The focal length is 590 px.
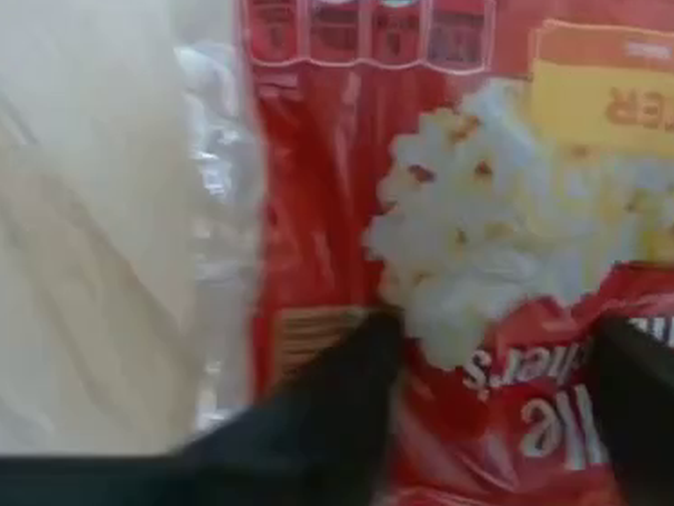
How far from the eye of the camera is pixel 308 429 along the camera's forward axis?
0.066 metres

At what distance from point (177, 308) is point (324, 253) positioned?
0.088ft

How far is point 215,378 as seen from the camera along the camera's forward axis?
4.27 inches

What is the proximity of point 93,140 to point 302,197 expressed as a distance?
0.112 feet

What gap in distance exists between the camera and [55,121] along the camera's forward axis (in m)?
0.100

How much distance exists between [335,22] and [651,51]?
0.185ft

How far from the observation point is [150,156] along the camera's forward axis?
103 millimetres

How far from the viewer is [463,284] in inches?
4.06

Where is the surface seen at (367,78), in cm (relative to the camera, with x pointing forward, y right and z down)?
(9.9, 0.5, -3.0)

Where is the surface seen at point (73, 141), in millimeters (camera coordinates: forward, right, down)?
(100, -41, -18)

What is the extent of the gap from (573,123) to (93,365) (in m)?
0.093

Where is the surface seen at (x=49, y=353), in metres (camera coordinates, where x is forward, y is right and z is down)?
(0.106, -0.047, 0.017)

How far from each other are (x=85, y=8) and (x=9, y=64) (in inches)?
0.58

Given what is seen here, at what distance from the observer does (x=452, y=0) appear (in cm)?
9.7

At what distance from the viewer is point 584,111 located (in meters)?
0.098

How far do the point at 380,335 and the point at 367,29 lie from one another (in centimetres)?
5.1

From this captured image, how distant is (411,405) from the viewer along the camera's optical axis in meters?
0.105

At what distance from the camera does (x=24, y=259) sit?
0.342ft
